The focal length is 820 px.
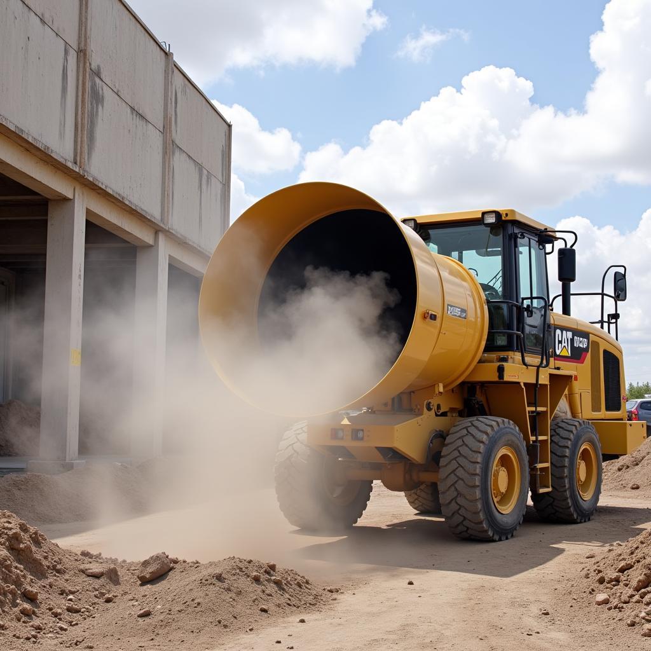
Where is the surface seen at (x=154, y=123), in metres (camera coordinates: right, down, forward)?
(-3.14, -3.70, 15.05)

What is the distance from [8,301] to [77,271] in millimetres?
9390

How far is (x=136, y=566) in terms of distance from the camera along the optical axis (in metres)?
5.81

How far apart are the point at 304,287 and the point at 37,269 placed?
571 inches

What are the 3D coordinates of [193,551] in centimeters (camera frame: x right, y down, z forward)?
(-115, 198, 719)

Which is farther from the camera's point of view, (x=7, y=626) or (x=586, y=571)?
(x=586, y=571)

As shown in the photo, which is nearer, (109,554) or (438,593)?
(438,593)

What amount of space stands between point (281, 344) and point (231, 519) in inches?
105

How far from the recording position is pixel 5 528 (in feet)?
17.3

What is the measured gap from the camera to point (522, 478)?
26.9 ft

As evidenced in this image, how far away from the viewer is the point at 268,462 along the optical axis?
15.4m

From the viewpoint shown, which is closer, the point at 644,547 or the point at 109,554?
the point at 644,547

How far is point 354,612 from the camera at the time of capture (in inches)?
203

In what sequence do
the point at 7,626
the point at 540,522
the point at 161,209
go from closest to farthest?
1. the point at 7,626
2. the point at 540,522
3. the point at 161,209

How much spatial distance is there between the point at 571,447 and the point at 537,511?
881mm

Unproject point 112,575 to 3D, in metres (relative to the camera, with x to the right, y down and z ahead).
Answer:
(-1.42, 1.67, 5.49)

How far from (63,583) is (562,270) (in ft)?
20.2

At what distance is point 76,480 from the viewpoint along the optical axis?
426 inches

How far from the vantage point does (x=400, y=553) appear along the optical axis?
24.4ft

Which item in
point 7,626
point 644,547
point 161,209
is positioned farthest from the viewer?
point 161,209

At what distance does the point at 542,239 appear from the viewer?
30.9 ft

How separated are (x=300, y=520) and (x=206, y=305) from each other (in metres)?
2.35

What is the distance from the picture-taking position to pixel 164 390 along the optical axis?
1622cm
